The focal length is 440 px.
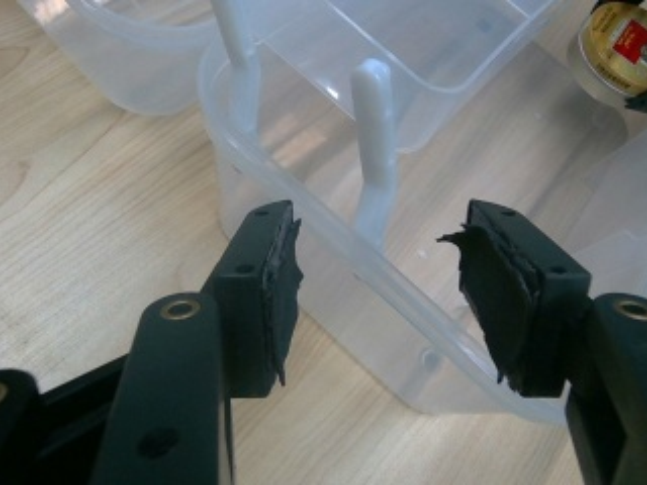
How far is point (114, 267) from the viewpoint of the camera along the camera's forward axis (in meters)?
0.223

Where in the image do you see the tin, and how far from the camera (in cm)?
(629,47), 26.8 cm

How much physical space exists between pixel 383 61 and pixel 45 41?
24.7 cm

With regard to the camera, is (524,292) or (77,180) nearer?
(524,292)

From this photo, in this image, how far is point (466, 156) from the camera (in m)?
0.297

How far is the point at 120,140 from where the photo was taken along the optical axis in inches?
9.87

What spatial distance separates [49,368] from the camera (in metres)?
0.201

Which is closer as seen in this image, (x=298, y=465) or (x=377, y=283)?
(x=377, y=283)

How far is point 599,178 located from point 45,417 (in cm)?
36.0

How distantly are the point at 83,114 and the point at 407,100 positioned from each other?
21.1 cm

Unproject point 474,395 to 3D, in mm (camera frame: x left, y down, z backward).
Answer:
(-61, 61, -173)

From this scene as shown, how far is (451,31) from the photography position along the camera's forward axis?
344 millimetres

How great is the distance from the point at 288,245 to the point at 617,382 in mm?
68

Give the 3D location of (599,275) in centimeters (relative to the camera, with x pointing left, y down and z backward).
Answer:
(-12.7, 1.5, -19.5)

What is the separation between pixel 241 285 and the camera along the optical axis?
0.080 m

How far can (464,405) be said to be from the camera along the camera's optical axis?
189 mm

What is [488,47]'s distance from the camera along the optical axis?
1.132 ft

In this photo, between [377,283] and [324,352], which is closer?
[377,283]
